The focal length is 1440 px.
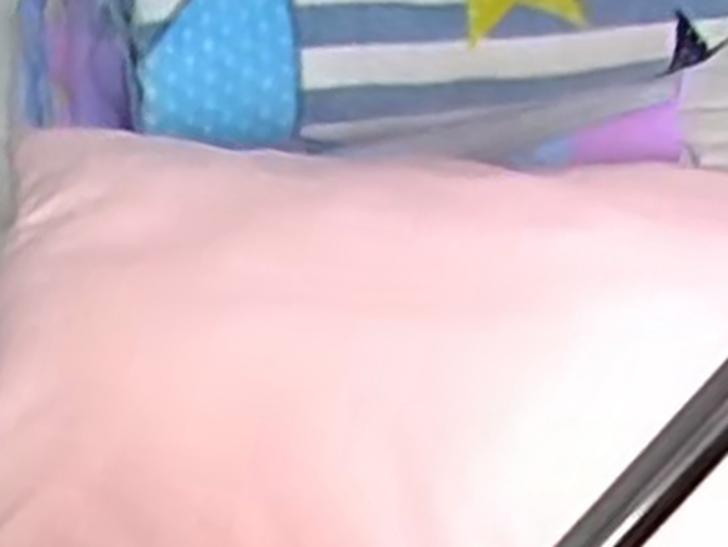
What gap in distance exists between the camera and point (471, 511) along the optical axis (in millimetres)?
852

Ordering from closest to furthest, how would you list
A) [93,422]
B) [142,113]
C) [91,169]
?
[93,422]
[91,169]
[142,113]

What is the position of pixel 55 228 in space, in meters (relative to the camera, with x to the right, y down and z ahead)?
(-0.192, -0.028, 0.883)

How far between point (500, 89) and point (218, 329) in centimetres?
34.7

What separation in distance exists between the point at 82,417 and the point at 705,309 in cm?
38.2

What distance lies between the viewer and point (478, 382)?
33.86 inches

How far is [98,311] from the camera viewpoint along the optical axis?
0.810m

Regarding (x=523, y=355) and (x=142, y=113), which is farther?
(x=142, y=113)

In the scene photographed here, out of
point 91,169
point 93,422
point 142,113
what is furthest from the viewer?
point 142,113

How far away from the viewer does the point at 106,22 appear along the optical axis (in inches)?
44.24

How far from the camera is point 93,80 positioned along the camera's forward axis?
1.145m

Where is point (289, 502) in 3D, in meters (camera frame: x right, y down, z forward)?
(-0.043, 0.132, 0.833)

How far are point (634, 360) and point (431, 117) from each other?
273 mm

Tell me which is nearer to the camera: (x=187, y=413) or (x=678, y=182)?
(x=187, y=413)

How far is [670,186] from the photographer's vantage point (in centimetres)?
94.1

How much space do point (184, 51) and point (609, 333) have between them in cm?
34.3

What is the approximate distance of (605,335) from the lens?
88.2cm

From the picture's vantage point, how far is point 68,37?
1169 mm

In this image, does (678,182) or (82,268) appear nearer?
(82,268)

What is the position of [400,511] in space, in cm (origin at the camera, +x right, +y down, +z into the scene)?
(2.1, 13.9, 84.6)

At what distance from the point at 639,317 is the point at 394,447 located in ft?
0.565

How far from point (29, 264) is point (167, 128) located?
169 mm

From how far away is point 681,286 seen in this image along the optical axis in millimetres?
898
